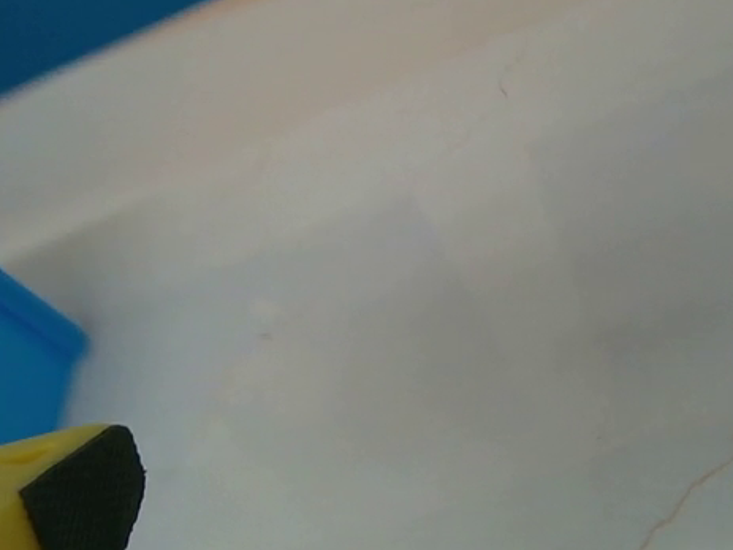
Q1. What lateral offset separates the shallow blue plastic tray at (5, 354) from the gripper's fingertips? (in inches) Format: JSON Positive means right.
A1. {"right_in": -10.8}

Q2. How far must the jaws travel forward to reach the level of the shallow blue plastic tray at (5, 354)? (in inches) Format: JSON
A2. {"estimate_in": 9.6}

